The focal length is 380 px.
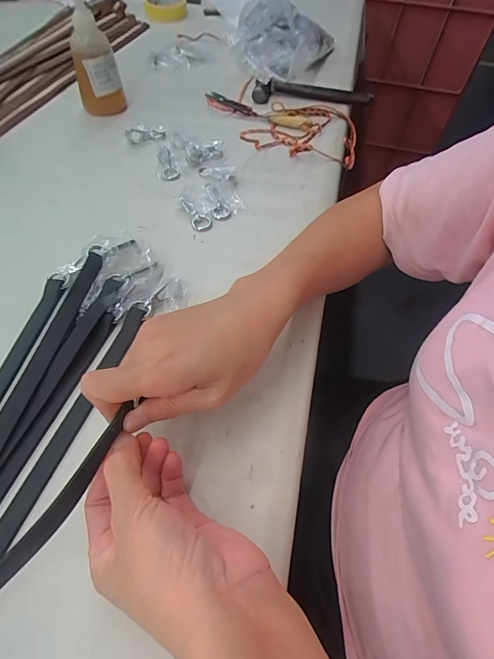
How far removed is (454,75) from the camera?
1.252 m

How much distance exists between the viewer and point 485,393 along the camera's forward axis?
214 mm

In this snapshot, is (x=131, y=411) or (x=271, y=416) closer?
(x=131, y=411)

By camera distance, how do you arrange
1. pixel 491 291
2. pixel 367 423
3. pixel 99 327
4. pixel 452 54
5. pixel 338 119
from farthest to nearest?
pixel 452 54
pixel 338 119
pixel 367 423
pixel 99 327
pixel 491 291

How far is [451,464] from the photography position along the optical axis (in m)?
0.237

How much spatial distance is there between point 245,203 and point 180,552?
1.272ft

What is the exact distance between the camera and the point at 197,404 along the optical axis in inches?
9.73

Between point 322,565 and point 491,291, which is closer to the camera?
point 491,291

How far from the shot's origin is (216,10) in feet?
2.973

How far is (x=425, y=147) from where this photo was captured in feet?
4.833

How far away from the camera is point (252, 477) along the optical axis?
0.273 m

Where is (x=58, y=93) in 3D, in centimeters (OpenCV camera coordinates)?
(-31.8, -39.5, 63.5)

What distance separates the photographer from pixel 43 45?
0.695m

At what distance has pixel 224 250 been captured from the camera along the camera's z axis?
0.419m

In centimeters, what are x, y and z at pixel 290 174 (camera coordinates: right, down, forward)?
(5.8, -20.8, 50.7)

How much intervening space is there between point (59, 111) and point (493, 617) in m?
0.730

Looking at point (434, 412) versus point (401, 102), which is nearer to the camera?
point (434, 412)

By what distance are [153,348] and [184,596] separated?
0.435ft

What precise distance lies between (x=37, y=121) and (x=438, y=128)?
139.4 centimetres

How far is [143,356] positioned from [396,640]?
28.2cm

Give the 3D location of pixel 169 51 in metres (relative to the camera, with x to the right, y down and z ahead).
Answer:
(-0.150, -0.533, 0.726)

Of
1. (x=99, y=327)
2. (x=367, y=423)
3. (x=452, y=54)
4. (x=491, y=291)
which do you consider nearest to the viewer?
(x=491, y=291)

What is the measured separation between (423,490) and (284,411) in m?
0.112
